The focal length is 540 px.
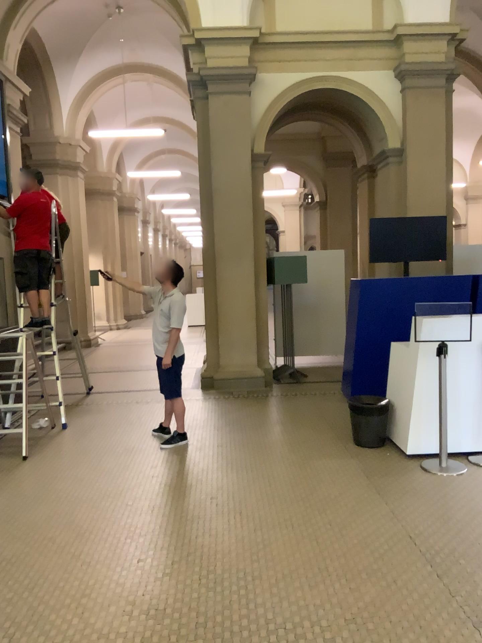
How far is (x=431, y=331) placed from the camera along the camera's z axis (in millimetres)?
4398

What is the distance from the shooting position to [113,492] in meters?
3.92

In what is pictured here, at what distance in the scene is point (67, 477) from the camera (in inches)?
166

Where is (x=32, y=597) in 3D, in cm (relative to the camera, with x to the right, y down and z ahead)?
(-104, 139, 268)

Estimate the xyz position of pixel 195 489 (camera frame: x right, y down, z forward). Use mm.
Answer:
(-337, 1241, 3920)

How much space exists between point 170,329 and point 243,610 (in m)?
2.76

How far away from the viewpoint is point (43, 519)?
352 centimetres

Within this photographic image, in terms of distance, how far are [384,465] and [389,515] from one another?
3.02ft

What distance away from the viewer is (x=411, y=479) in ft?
13.1

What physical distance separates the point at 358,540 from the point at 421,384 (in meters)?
1.57

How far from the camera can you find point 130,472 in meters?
4.31

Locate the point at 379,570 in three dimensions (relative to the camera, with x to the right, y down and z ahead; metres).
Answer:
(0.71, 1.30, 2.80)

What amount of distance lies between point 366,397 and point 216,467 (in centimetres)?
150

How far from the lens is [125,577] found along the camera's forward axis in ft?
9.23

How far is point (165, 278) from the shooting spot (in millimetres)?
4848

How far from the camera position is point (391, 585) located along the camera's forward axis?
8.74ft

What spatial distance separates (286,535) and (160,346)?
2.27 m
